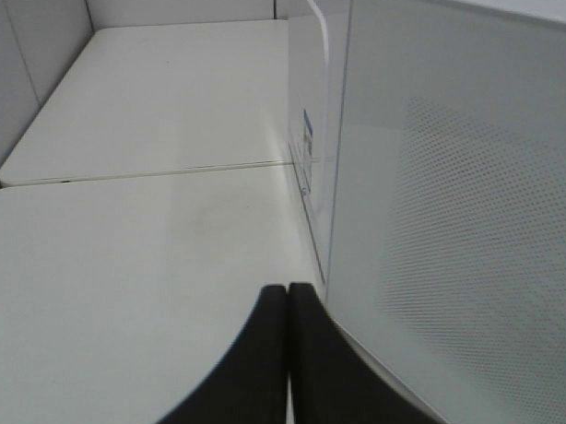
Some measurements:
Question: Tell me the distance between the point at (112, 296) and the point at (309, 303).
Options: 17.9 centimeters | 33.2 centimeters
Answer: 33.2 centimeters

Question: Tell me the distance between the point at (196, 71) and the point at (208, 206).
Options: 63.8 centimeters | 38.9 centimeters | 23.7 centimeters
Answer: 38.9 centimeters

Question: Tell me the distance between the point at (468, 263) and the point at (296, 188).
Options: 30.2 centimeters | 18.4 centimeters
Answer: 30.2 centimeters

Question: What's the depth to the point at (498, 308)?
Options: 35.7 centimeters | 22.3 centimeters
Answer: 22.3 centimeters

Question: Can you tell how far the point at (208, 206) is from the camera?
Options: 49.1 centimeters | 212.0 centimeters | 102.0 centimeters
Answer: 49.1 centimeters

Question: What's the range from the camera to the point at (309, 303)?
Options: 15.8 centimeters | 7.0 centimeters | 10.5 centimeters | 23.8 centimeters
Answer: 10.5 centimeters

